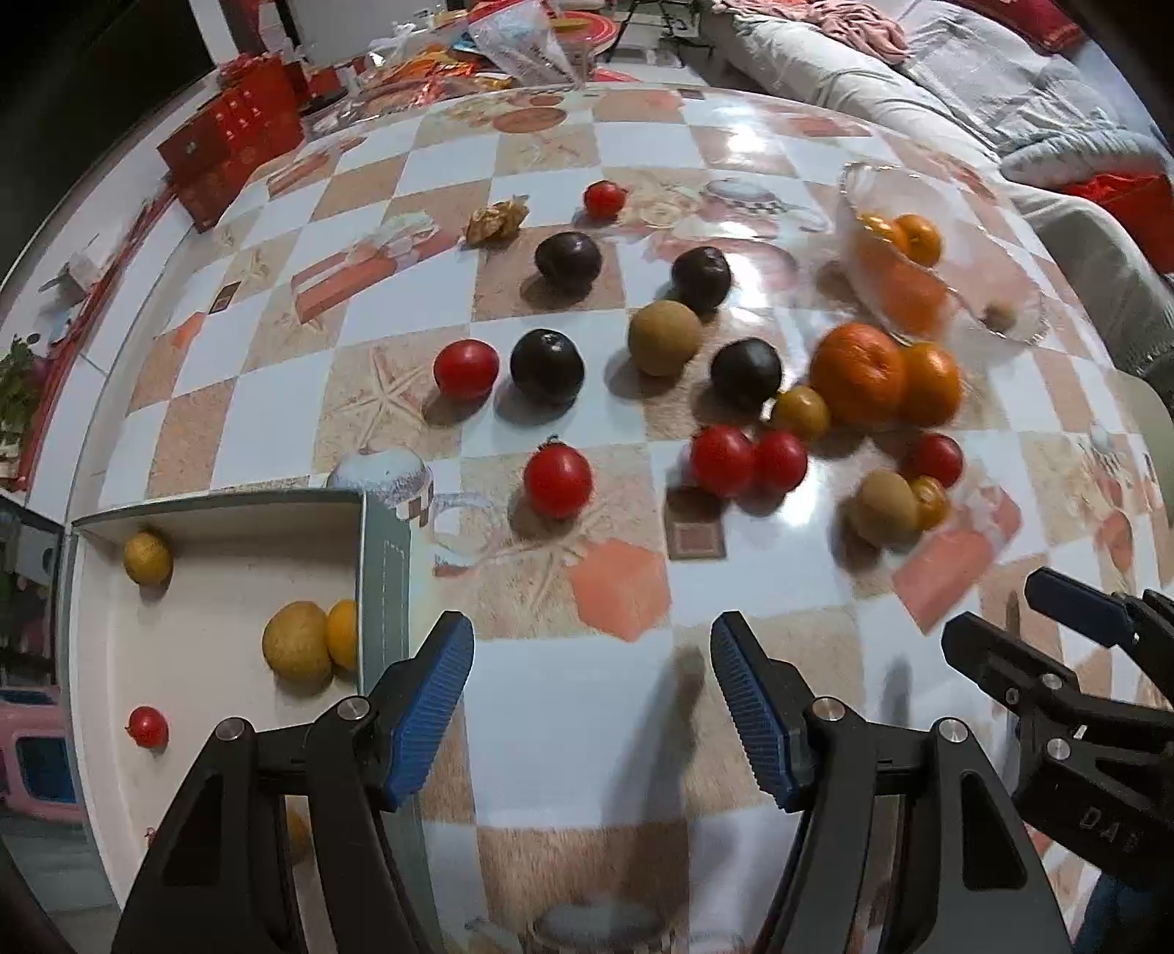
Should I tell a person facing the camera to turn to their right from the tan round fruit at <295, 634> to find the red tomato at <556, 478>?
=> No.
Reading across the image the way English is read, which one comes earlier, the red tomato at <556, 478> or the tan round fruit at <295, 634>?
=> The tan round fruit.
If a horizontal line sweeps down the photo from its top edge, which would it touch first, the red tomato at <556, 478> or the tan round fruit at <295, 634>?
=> The red tomato.
